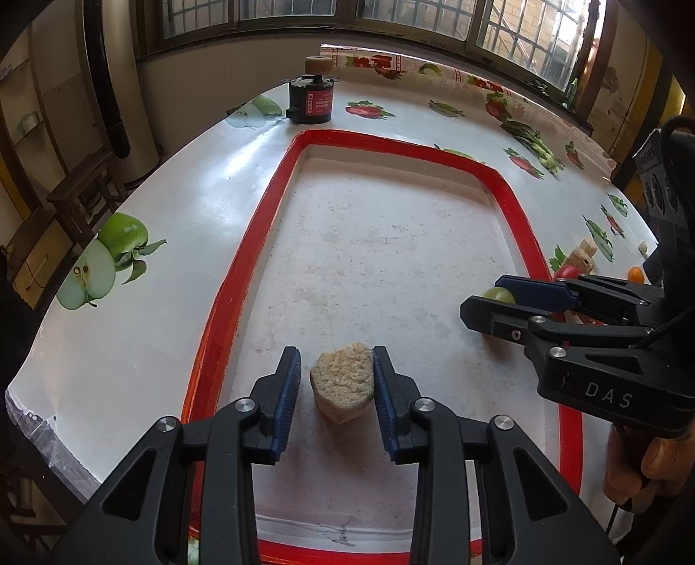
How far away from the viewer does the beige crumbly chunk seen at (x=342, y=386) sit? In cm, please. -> Approx. 10.0 cm
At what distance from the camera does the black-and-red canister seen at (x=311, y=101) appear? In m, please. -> Approx. 0.275 m
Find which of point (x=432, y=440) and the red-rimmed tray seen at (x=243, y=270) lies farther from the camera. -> The red-rimmed tray seen at (x=243, y=270)
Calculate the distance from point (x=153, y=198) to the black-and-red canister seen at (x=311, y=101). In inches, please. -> Approx. 8.6 in
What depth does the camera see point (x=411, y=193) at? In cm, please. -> Approx. 22.2 cm
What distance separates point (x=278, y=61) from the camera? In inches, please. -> Approx. 40.0 in
